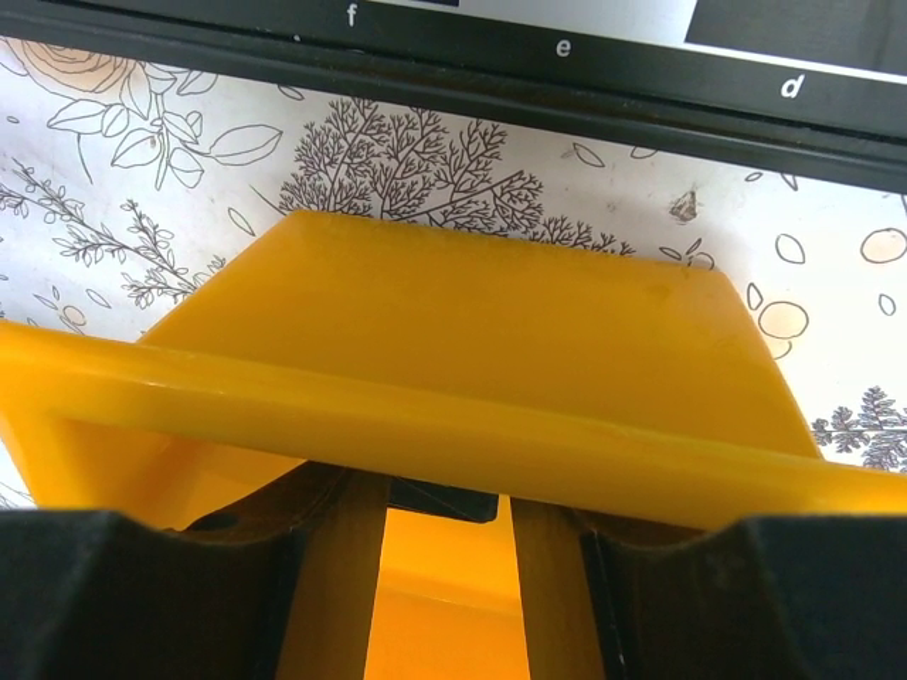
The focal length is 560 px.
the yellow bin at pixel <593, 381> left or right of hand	right
